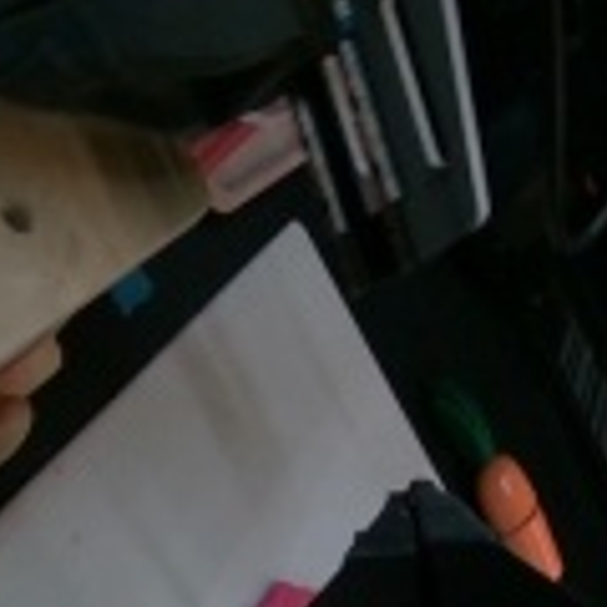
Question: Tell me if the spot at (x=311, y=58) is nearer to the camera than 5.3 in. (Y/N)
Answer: N

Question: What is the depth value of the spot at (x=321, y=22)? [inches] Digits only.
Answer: 7.4

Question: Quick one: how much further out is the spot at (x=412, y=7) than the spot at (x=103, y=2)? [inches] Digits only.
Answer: 1.6

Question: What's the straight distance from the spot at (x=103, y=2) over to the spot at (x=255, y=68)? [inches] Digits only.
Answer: 1.4

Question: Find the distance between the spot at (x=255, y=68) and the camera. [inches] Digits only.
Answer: 7.0

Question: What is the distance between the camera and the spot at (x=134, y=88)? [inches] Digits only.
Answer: 6.5

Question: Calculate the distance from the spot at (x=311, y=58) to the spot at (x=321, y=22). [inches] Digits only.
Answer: 0.3

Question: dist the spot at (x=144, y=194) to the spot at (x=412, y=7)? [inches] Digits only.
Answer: 2.9

